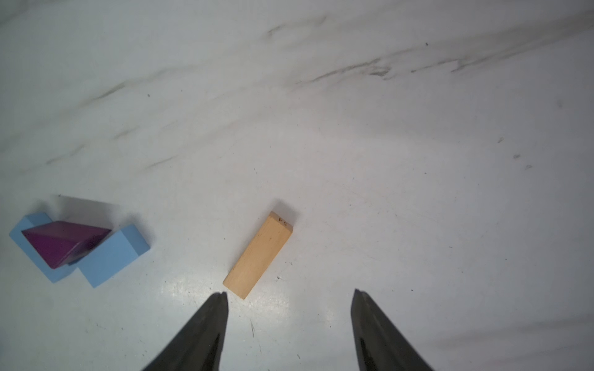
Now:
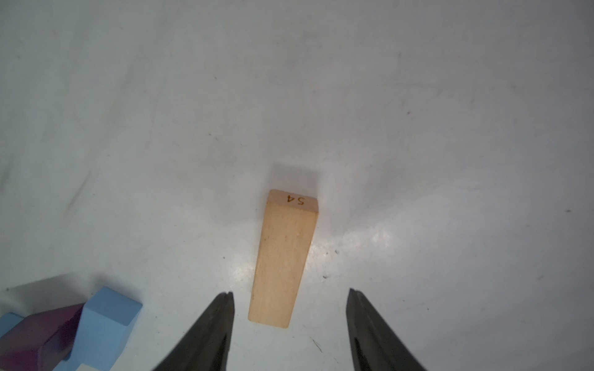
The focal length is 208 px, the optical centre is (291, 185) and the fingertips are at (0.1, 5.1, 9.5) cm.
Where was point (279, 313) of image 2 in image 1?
[243, 286]
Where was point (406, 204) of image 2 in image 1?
[336, 251]
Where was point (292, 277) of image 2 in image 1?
[263, 264]
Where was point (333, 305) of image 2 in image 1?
[276, 300]
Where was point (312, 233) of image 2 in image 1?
[284, 243]
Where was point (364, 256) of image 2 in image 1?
[305, 273]
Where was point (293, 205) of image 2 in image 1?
[281, 223]
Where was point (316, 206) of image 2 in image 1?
[292, 230]
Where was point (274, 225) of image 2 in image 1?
[267, 228]
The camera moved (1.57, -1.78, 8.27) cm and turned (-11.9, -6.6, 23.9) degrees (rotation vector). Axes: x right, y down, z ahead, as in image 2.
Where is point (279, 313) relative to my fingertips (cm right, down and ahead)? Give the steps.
Match in image 1: (243, 286)
Lens distortion: small
Without the rotation = (243, 286) rotated by (11.9, 6.6, -23.9) degrees = (302, 242)
Shift in y = 242 - 313 = -71 px
Pixels from centre = 242 - 185 = 57 px
Depth = (focal length · move down - pixels from centre · move ahead) / shift = (208 · (-1.78) - 57 · 8.27) / (-71) = (-370.24 - 471.39) / (-71) = -841.63 / (-71) = 11.9 cm
Right of the camera ≈ -0.7 cm
Down from the camera ≈ 6.8 cm
From the fingertips = (right, down, depth) - fingertips = (-0.7, 6.8, 11.9) - (0.1, 5.1, 9.5) = (-0.8, 1.7, 2.4) cm
If I closed now, would that point be between the fingertips? no
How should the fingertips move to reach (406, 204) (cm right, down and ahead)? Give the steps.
Match in image 1: (336, 251)
Lens distortion: small, but non-square pixels can throw off triangulation
Depth by eye ≈ 10.6 cm
Right of the camera = (x - centre x) · depth / focal length = (406 - 291) · 10.6 / 208 = 5.9 cm
Down from the camera = (y - centre y) · depth / focal length = (204 - 185) · 10.6 / 208 = 1.0 cm
From the fingertips = (right, down, depth) - fingertips = (5.9, 1.0, 10.6) - (0.1, 5.1, 9.5) = (5.8, -4.1, 1.1) cm
If I closed now, would that point be between the fingertips? no
